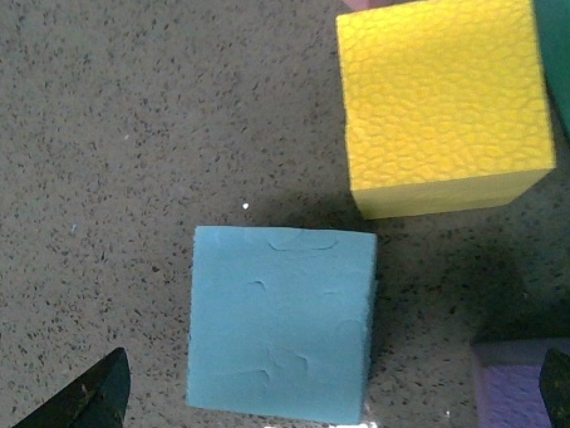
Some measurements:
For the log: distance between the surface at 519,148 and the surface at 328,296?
65 mm

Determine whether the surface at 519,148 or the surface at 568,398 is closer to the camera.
The surface at 568,398

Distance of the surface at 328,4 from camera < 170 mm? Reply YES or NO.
NO

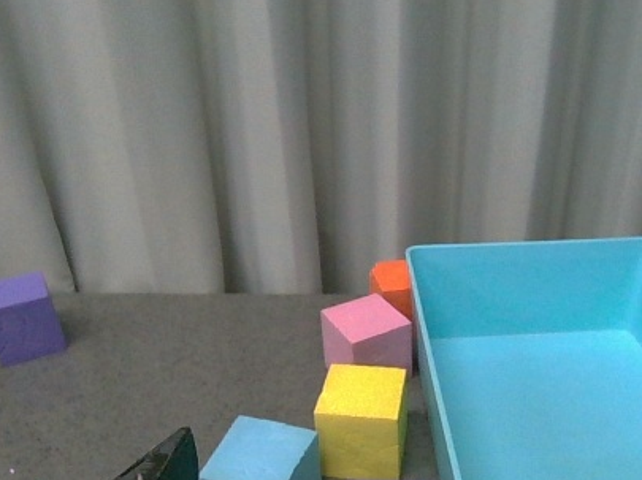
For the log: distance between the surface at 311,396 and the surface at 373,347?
76 mm

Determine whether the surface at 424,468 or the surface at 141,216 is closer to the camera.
The surface at 424,468

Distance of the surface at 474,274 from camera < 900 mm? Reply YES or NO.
YES

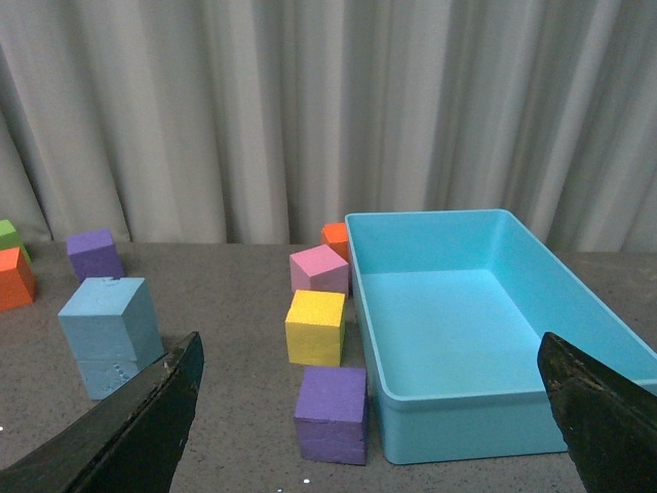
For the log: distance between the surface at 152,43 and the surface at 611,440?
639 mm

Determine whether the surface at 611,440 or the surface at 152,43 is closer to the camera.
The surface at 611,440

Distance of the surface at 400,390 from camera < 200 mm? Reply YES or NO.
NO

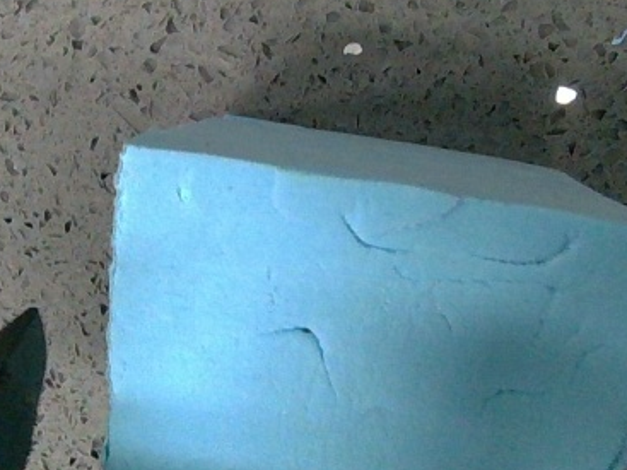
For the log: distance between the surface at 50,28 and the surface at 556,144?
95 mm

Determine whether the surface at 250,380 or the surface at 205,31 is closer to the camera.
The surface at 250,380

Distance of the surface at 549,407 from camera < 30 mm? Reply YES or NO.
NO

